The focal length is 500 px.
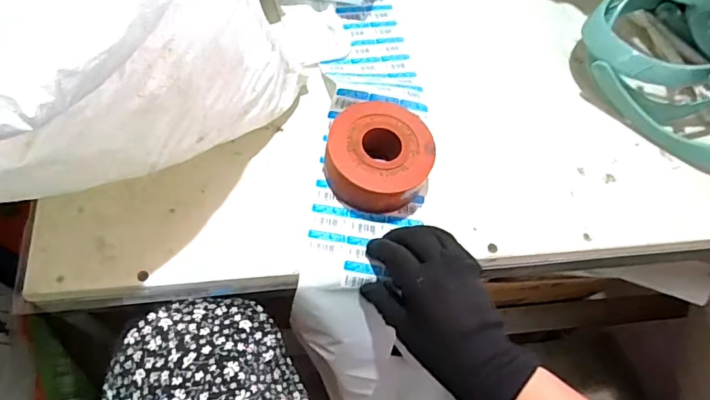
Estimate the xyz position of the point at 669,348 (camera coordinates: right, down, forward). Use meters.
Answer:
(0.639, 0.305, 1.112)

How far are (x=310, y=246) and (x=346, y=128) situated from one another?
0.375 ft

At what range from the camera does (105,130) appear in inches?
12.82

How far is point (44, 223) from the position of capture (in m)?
0.415

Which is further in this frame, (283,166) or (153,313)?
(283,166)

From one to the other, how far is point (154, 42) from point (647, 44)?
0.586 meters

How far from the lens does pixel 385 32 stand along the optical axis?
59.1 centimetres

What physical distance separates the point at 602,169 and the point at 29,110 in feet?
1.702

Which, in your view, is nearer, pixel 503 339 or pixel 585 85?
pixel 503 339

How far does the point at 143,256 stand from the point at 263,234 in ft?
0.354

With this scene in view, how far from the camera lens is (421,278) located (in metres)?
0.393

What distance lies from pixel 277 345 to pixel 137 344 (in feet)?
0.395

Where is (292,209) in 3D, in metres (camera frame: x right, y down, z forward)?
(-0.060, 0.008, 0.463)

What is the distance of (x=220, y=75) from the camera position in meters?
0.396

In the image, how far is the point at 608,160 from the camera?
549 millimetres

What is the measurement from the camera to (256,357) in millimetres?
416

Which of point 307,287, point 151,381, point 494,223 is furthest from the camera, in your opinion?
point 494,223

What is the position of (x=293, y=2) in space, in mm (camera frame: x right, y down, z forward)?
(-75, -237, 580)

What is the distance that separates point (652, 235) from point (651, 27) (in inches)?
10.63

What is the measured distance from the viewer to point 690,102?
596 millimetres

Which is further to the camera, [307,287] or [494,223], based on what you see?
[494,223]

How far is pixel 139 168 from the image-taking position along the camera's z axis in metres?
0.383

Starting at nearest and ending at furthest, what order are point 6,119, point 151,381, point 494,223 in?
point 6,119, point 151,381, point 494,223
